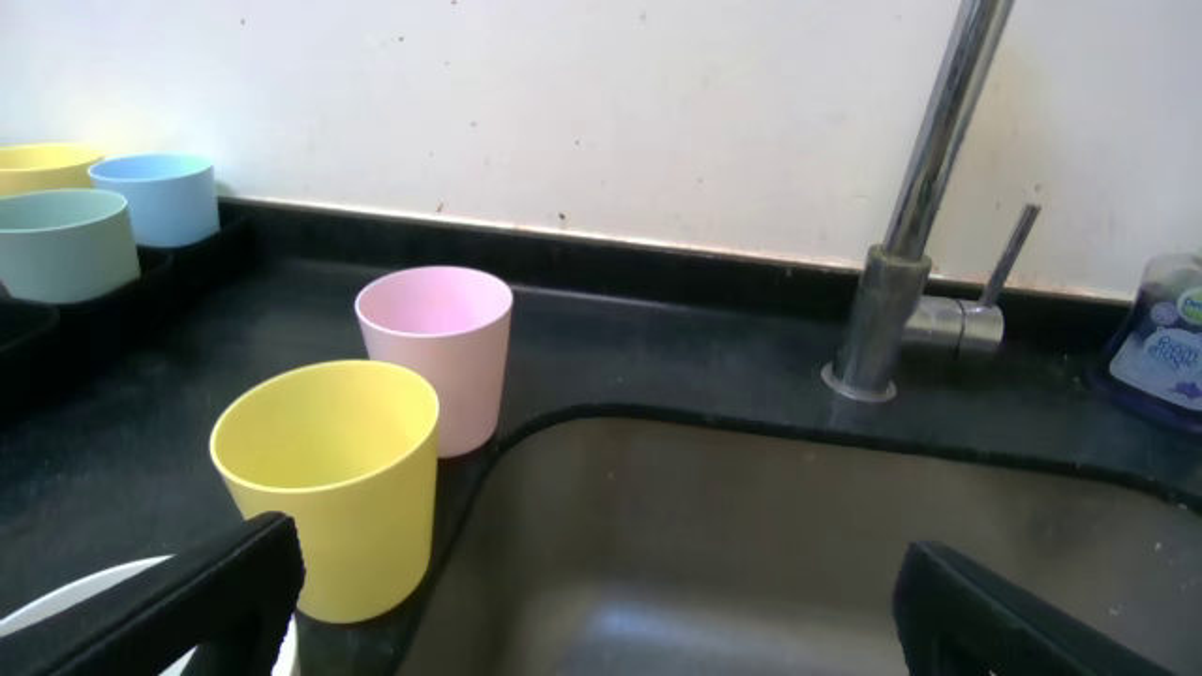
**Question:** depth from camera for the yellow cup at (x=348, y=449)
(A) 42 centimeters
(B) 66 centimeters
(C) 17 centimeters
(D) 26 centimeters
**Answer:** D

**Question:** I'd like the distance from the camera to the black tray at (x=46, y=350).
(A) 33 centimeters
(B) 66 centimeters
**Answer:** A

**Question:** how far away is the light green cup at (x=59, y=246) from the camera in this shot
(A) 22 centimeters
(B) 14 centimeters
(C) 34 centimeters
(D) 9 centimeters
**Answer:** C

